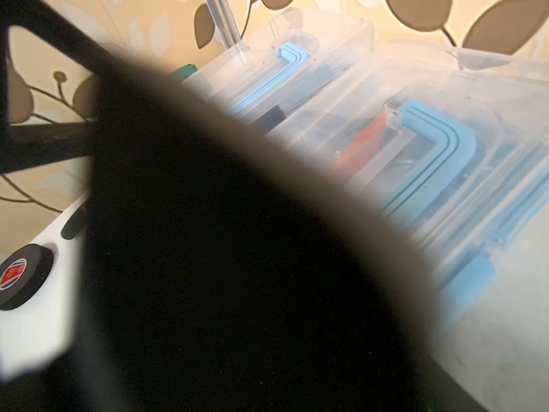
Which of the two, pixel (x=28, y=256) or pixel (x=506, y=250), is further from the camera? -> pixel (x=28, y=256)
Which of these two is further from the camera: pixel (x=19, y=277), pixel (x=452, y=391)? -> pixel (x=19, y=277)
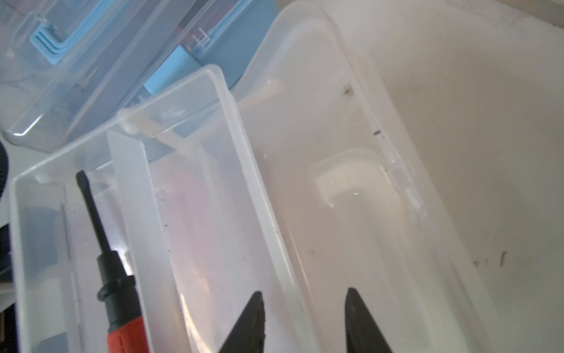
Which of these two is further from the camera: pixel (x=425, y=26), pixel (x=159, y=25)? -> pixel (x=425, y=26)
